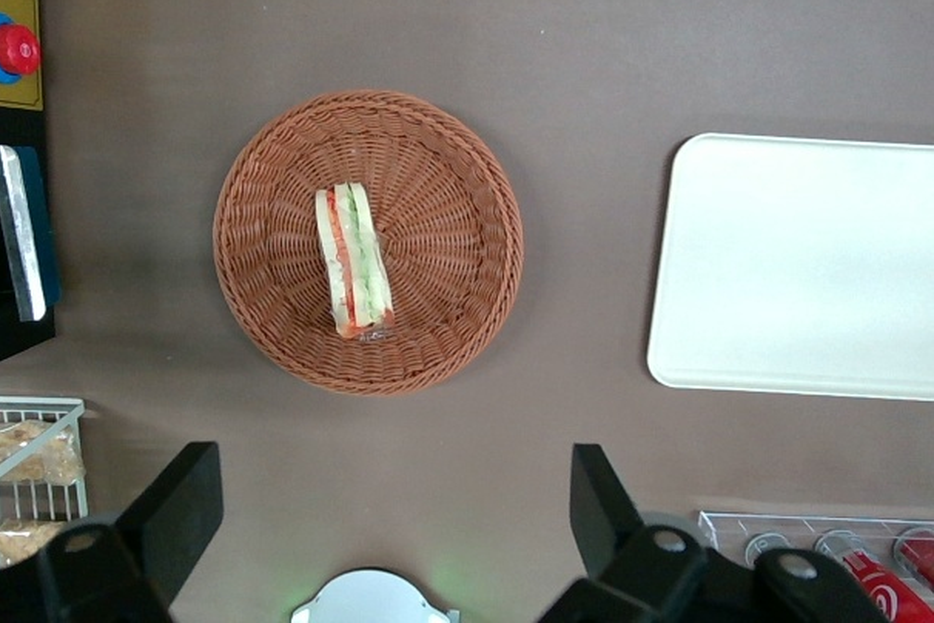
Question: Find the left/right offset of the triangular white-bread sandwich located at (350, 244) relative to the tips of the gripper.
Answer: 2.8 inches left.

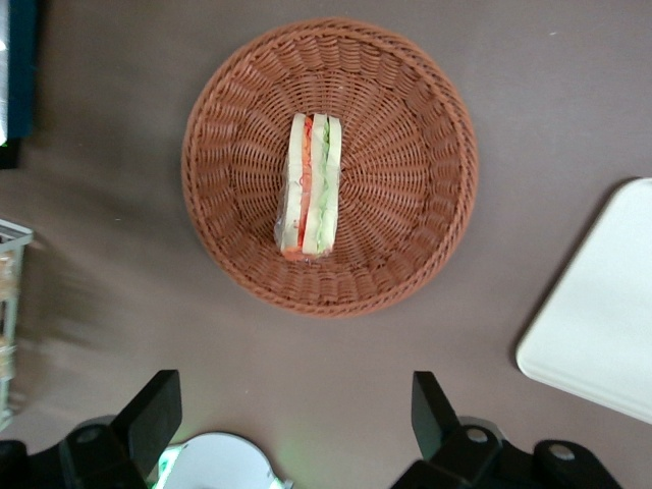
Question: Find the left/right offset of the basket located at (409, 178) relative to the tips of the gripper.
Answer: 3.9 inches right.

